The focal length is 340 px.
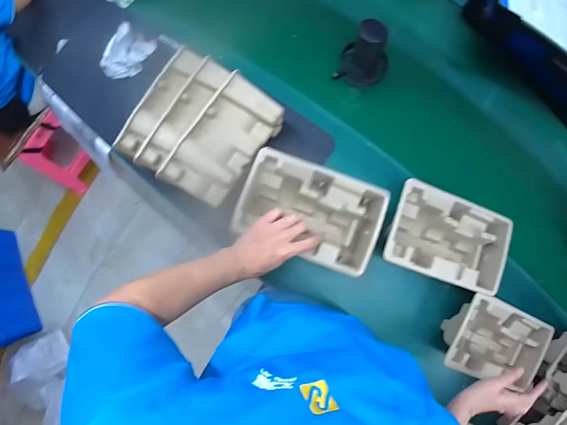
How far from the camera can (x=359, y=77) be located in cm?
63.3

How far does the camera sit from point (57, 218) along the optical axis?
1446 mm

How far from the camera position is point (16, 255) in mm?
1395

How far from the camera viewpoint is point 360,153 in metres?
0.683

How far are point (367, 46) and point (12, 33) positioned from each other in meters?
1.117

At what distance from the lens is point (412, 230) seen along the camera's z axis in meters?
0.624

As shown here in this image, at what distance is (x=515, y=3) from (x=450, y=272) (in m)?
0.755

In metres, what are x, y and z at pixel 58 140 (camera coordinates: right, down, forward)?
(-1.233, -0.387, 1.538)

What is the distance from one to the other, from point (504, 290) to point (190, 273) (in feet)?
2.287

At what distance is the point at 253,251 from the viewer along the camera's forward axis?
0.497 metres

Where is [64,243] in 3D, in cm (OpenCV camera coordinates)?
(-110.0, 15.2, 144.9)

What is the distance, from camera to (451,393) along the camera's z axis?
673mm

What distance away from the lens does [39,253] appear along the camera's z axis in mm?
1434

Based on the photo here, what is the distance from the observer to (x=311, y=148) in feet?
2.206

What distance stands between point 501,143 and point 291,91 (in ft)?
1.704

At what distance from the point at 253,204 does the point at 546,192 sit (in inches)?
27.90

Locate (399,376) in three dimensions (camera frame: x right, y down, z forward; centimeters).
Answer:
(10.3, 14.8, 26.9)
